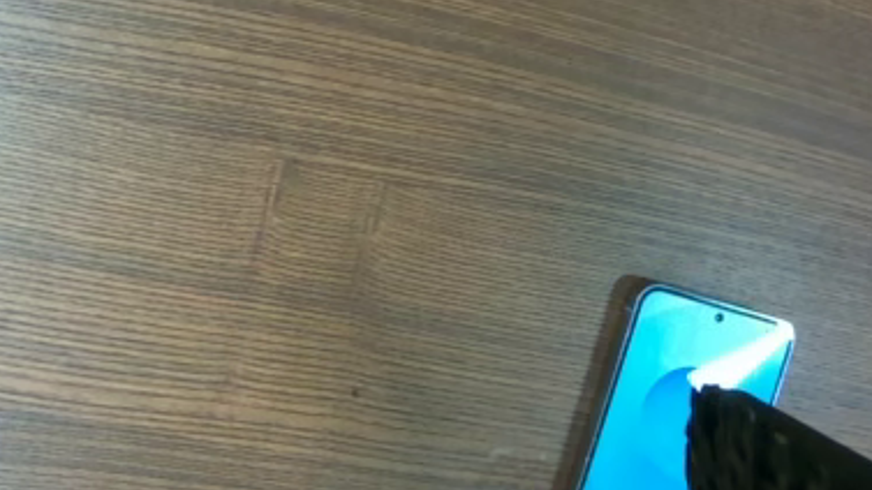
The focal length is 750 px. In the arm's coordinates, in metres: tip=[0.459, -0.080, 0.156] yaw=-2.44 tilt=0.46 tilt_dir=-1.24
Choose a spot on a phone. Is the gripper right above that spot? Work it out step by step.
Phone: at (697, 343)
Where the gripper would land: (261, 244)
Error right in the image ~ 0.166 m
Error up in the image ~ -0.041 m
Image right, in the arm's axes = (cos(yaw), sin(yaw)) = (cos(-2.44), sin(-2.44)) = (-0.764, -0.645)
Image up, in the arm's axes = (-sin(yaw), cos(yaw)) = (0.645, -0.764)
Move = error right * image right + error up * image up = 0.166 * (-0.764, -0.645) + (-0.041) * (0.645, -0.764) = (-0.153, -0.076) m
Target = tip + move = (0.459, -0.080) + (-0.153, -0.076) = (0.306, -0.156) m
Length of the move = sqrt((-0.153)**2 + (-0.076)**2) = 0.171 m
Lined up (within 0.02 m)? 0.171 >= 0.02, so no
